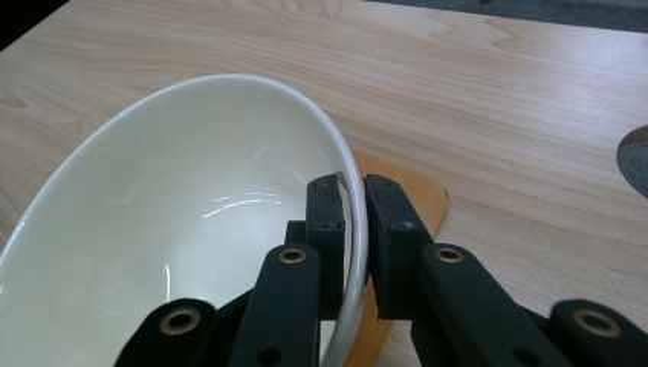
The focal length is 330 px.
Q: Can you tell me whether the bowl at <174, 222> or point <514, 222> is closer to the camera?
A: Point <514, 222> sits closer.
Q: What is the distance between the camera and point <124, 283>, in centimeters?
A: Roughly 14.9 cm from the viewpoint.
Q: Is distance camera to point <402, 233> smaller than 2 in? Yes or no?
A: No.
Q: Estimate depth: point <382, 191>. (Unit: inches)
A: I'd estimate 3.6 in.
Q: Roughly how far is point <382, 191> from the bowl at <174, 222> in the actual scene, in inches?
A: About 4.8 in, straight-line.
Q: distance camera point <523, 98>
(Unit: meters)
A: Approximately 0.176 m.
